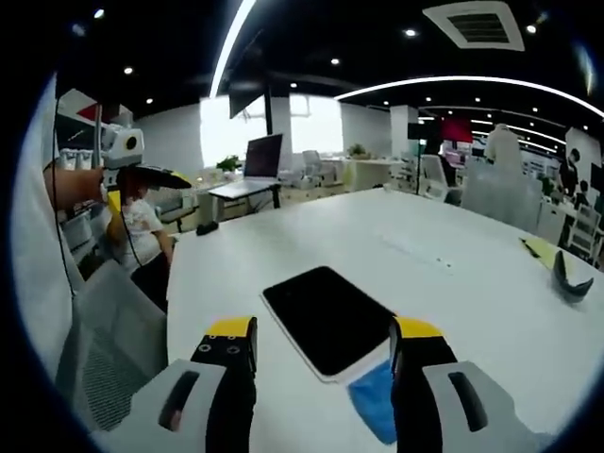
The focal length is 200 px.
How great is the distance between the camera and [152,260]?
86.0cm

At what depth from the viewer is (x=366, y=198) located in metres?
0.997

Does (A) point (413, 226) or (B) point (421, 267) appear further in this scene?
(A) point (413, 226)

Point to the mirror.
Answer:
(328, 318)

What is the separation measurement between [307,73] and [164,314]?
4.669 metres

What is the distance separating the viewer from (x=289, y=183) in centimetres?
467.6

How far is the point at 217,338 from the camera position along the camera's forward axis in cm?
8.0

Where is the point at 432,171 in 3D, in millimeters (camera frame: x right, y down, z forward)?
(1294, -669, 1847)

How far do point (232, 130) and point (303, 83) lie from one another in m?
2.081

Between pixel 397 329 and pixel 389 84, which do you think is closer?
pixel 397 329

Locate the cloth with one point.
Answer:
(377, 402)

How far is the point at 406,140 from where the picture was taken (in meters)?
5.040

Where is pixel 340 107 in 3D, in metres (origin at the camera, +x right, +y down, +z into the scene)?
(0.739, -3.674, 5.000)

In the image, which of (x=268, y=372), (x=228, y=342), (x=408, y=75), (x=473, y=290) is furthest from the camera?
(x=408, y=75)

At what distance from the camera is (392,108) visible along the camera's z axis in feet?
16.724

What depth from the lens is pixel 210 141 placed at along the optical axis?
147.74 inches

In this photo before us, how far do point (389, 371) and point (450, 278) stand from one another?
275 mm

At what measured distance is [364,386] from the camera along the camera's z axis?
0.597 ft

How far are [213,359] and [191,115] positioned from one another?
16.651ft
